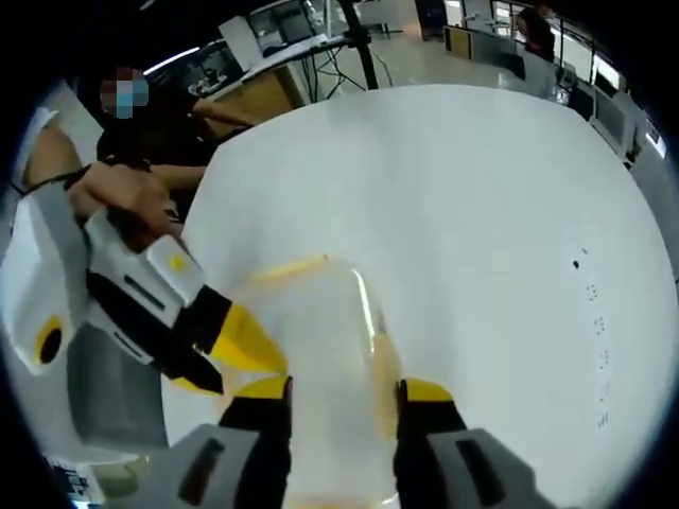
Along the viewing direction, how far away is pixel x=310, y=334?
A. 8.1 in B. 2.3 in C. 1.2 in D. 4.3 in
A
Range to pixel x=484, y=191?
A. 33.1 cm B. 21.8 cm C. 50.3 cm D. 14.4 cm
B
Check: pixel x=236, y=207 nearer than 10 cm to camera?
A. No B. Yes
A
